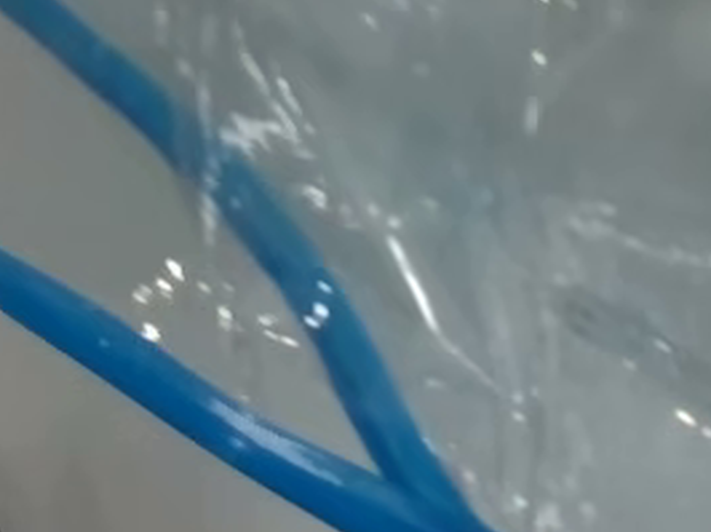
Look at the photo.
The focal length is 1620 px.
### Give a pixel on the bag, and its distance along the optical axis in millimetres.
(479, 33), 237 mm

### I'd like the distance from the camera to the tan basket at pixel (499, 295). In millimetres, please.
Not in this picture

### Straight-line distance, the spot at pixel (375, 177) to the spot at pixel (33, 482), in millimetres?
227 mm

